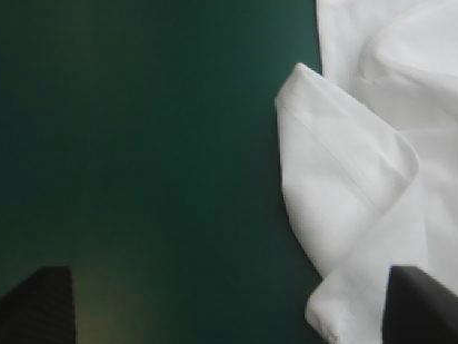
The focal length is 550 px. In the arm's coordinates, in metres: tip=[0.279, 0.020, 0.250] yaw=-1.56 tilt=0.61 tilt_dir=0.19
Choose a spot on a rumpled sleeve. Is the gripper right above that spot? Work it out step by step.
Rumpled sleeve: at (344, 176)
Where the gripper would land: (274, 295)
Gap right in the picture ≈ 0.040 m
Gap up in the picture ≈ 0.061 m
Picture right, in the arm's axes = (cos(yaw), sin(yaw)) = (cos(-1.56), sin(-1.56)) = (0.011, -1.000)
Picture up, in the arm's axes = (-sin(yaw), cos(yaw)) = (1.000, 0.011)
Move = gap right · picture right + gap up · picture up = 0.040 · (0.011, -1.000) + 0.061 · (1.000, 0.011) = (0.061, -0.039) m
Goal = tip + move = (0.279, 0.020) + (0.061, -0.039) = (0.340, -0.019) m
Distance to move = √(0.061² + (-0.039)²) = 0.072 m
Lined up (within 0.02 m)? 0.072 ≥ 0.02, so no
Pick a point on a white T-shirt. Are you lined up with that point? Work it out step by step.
White T-shirt: at (454, 87)
Where the gripper would land: (274, 295)
Gap right in the picture ≈ 0.100 m
Gap up in the picture ≈ 0.106 m
Picture right, in the arm's axes = (cos(yaw), sin(yaw)) = (cos(-1.56), sin(-1.56)) = (0.011, -1.000)
Picture up, in the arm's axes = (-sin(yaw), cos(yaw)) = (1.000, 0.011)
Move = gap right · picture right + gap up · picture up = 0.100 · (0.011, -1.000) + 0.106 · (1.000, 0.011) = (0.107, -0.099) m
Goal = tip + move = (0.279, 0.020) + (0.107, -0.099) = (0.386, -0.079) m
Distance to move = √(0.107² + (-0.099)²) = 0.146 m
Lined up (within 0.02 m)? 0.146 ≥ 0.02, so no
